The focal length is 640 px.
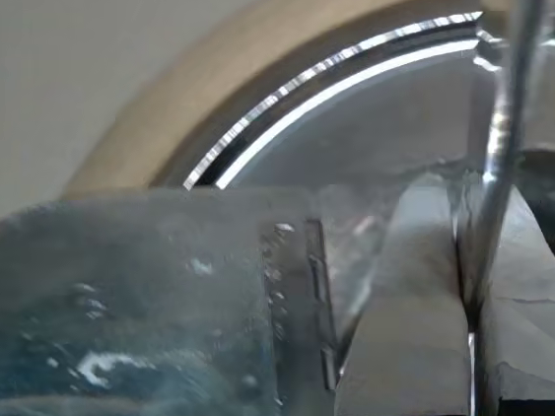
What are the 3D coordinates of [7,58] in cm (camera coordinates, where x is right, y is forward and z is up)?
(-10.2, 27.2, 5.7)

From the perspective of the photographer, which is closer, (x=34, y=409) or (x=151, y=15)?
(x=34, y=409)

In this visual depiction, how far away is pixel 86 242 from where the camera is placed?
18.1cm

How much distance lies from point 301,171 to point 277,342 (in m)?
0.059

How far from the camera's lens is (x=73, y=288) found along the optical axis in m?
0.176

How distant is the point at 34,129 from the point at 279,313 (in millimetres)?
130

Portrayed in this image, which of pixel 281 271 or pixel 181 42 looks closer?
pixel 281 271

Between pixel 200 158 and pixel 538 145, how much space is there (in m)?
0.108

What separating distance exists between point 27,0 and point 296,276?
17.6 cm

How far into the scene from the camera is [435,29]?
207mm

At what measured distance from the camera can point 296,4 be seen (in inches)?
9.02

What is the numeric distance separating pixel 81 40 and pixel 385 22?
12.0 centimetres

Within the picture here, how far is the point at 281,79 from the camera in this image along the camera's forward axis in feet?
0.719

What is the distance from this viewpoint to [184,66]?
0.235 m

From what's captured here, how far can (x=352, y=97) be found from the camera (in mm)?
211

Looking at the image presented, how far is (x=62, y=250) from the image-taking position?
0.179 metres

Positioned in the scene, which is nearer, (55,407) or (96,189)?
(55,407)

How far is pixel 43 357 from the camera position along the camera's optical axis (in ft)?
0.552

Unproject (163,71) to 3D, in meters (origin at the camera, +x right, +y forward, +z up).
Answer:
(-0.038, 0.238, 0.048)

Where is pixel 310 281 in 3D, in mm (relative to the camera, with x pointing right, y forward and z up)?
(10, 181, -21)

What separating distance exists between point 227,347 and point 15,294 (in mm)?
54
